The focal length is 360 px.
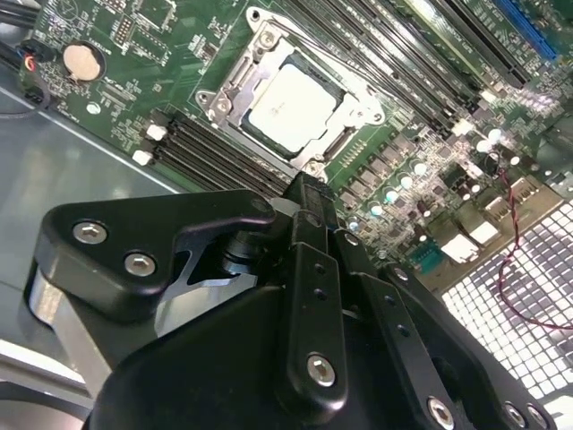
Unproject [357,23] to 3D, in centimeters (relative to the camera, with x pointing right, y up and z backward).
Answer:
(4.1, 10.5, -19.7)

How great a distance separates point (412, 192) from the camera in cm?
25.7

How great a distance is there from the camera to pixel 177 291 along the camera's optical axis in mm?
95

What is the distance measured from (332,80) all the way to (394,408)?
0.183 meters

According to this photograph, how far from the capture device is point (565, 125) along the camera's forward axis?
0.224m

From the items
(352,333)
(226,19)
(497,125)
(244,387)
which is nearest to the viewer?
(244,387)

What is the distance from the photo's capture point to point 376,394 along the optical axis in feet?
0.234

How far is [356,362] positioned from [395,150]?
0.186 m

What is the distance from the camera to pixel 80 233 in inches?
2.76

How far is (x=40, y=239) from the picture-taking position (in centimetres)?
6.8

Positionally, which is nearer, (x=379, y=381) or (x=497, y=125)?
(x=379, y=381)

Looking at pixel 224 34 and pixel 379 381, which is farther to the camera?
pixel 224 34

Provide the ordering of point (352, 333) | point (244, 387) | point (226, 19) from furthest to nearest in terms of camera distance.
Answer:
point (226, 19) → point (352, 333) → point (244, 387)

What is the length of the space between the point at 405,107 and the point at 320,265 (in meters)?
0.166

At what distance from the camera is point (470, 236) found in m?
0.245

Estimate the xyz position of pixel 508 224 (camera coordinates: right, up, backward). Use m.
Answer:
(0.154, -0.008, -0.243)

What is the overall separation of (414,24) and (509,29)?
2.19 inches

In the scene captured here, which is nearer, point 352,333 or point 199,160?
point 352,333

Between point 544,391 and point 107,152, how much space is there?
0.936 feet

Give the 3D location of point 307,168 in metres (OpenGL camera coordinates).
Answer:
(0.015, 0.029, -0.241)

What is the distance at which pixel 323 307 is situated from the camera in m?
0.080

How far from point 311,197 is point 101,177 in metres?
0.161

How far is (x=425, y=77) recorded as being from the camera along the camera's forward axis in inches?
8.40
